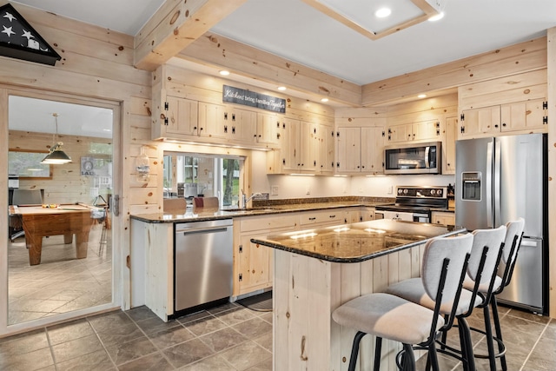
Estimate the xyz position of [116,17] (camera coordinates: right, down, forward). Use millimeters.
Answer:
(-1450, -1508, 2914)

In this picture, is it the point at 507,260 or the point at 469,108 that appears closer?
the point at 507,260

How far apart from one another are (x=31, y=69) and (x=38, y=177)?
927mm

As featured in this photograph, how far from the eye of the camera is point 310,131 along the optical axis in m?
4.74

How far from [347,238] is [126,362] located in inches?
70.3

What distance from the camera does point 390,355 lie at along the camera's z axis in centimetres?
200

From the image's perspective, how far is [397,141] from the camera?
4.96m

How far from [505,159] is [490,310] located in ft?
5.07

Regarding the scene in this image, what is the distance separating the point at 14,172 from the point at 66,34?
4.27 feet

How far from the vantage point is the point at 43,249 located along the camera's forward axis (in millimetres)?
2951

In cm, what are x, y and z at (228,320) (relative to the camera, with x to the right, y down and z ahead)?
(-46, 124, 299)

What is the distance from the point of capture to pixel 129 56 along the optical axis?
326 centimetres

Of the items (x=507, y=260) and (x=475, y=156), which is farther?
(x=475, y=156)

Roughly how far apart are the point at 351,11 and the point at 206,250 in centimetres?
239

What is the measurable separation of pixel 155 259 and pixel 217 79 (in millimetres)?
2049

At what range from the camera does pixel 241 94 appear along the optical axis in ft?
12.7

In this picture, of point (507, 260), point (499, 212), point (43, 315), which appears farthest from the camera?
point (499, 212)

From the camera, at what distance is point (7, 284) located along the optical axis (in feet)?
8.92

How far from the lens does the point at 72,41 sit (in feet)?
9.62

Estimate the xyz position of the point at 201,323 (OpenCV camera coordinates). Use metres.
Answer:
(-0.68, 1.24, 2.92)

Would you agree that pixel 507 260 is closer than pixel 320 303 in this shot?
No

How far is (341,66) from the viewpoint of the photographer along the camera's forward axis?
4207 mm

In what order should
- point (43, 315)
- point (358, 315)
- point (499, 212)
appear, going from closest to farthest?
point (358, 315)
point (43, 315)
point (499, 212)
